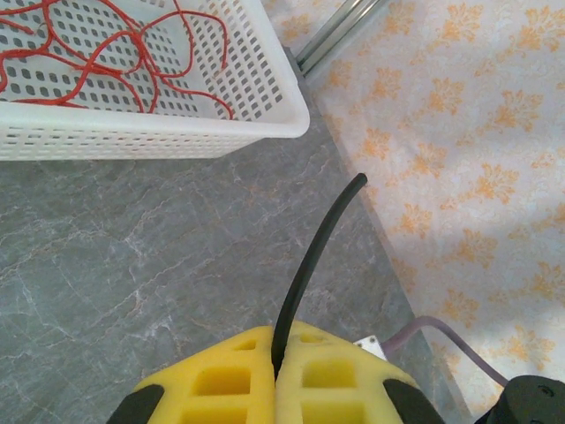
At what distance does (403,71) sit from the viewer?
52.8 centimetres

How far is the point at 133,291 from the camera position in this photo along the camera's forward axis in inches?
10.50

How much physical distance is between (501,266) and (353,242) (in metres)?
0.20

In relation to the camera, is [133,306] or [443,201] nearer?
[133,306]

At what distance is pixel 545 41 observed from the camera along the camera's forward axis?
0.41 metres

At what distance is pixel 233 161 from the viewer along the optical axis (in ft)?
1.29

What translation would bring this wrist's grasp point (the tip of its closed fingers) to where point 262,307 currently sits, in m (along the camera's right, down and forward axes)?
(-0.016, 0.057, 0.242)

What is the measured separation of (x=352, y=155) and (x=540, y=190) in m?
0.28

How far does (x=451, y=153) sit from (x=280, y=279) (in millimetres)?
318

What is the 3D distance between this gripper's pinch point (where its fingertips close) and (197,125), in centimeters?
17.7

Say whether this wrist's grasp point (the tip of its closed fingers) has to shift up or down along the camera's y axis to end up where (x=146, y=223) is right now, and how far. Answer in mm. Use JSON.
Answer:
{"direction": "up", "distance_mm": 26}

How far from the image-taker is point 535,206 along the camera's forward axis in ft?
1.41

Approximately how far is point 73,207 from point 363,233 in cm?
36.5

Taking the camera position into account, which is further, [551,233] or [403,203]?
[403,203]

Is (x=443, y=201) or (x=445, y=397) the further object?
(x=443, y=201)

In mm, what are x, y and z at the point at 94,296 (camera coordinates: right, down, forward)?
(-133, 60, 248)

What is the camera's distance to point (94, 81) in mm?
314

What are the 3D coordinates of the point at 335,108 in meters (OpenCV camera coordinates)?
(0.102, -0.188, 0.623)

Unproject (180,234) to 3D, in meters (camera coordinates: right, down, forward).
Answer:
(-0.088, 0.020, 0.313)

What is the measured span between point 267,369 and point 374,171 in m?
0.55

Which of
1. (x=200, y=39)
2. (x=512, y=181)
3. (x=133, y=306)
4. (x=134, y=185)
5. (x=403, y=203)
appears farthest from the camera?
(x=403, y=203)

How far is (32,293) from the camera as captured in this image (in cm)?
22.6

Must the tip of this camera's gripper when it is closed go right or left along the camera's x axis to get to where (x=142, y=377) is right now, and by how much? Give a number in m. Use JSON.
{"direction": "left", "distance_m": 0.098}

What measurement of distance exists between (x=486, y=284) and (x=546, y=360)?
0.11 metres

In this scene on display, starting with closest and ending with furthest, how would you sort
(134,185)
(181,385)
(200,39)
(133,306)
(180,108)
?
(181,385) → (133,306) → (134,185) → (180,108) → (200,39)

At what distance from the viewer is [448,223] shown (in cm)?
50.7

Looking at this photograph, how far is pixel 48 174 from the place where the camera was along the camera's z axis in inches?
10.36
